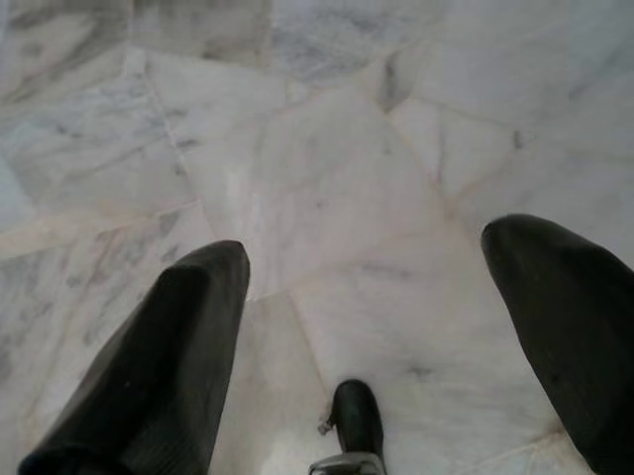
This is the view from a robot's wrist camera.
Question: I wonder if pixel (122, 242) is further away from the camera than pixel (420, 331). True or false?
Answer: True

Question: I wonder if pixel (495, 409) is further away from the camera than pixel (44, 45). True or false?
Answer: False

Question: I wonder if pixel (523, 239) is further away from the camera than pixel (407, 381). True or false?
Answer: False

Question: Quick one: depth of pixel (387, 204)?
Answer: 67.6 cm

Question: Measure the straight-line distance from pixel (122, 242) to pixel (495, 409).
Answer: 70.4 cm

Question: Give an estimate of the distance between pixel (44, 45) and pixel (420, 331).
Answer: 98.5 cm

